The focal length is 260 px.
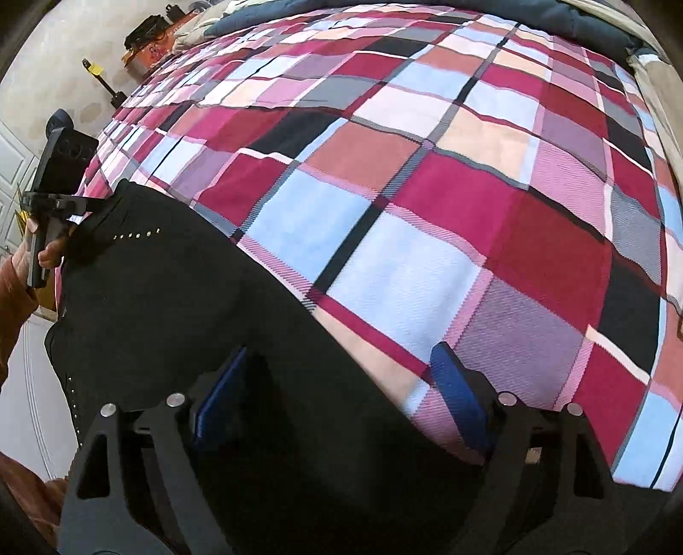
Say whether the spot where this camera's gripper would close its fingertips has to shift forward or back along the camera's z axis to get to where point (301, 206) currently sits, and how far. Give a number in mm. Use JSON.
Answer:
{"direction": "forward", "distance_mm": 33}

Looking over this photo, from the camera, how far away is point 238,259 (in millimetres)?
153

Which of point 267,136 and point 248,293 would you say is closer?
point 248,293

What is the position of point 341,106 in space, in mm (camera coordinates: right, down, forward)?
(0, -146, 192)

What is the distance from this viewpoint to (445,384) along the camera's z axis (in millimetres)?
96

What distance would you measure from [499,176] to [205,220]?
20.5cm

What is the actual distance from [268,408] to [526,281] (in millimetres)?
146

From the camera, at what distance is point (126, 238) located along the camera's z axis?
185mm

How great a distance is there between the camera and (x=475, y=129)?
15.3 centimetres

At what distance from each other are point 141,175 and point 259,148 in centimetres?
21.6

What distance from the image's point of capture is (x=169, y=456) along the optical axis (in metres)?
0.04

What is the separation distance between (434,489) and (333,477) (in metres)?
0.05

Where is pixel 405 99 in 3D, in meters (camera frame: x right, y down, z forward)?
(0.054, -0.146, 0.178)

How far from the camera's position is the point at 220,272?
0.15m

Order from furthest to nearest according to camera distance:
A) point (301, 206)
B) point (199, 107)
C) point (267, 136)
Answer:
point (199, 107) → point (267, 136) → point (301, 206)

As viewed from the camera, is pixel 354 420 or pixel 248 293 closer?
pixel 354 420

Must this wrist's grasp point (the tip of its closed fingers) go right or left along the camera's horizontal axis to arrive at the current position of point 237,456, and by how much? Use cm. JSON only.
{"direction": "left", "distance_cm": 5.2}

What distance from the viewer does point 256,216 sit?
6.65 inches

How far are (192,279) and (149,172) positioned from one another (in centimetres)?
23.1

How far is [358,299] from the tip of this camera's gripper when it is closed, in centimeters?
2.6

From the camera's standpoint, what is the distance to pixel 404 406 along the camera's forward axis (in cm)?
10.9

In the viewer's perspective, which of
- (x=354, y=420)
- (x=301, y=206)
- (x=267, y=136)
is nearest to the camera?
(x=354, y=420)

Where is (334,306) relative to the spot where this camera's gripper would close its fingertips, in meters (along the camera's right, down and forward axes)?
(-0.005, -0.021, 0.005)

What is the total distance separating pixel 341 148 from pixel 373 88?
8.5cm

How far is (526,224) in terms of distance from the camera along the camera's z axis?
0.12m

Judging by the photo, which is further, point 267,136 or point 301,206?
point 267,136

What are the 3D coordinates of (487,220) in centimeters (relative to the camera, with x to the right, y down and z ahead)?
(8.2, -3.1, 12.9)
